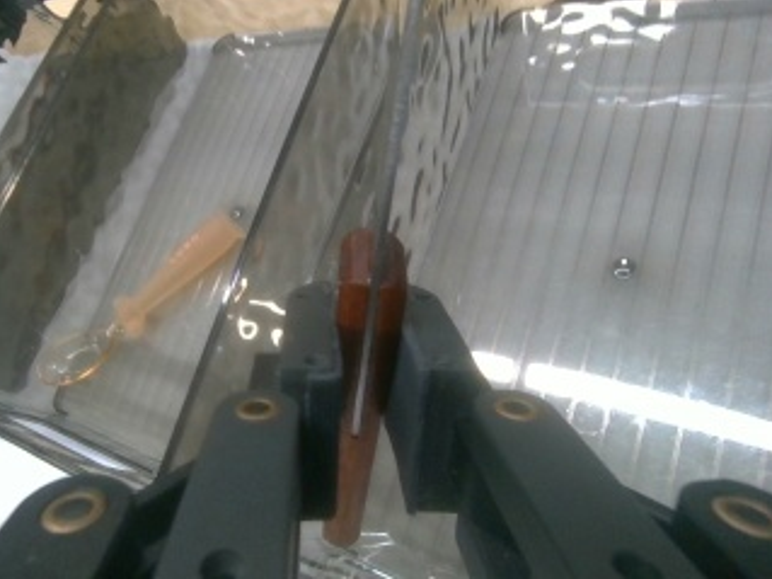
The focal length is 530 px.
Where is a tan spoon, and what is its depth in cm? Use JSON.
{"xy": [71, 359], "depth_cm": 28.1}
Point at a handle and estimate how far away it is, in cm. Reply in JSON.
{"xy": [211, 243], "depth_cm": 26.0}
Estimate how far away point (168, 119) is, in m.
0.325
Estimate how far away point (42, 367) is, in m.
0.279
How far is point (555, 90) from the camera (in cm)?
22.8
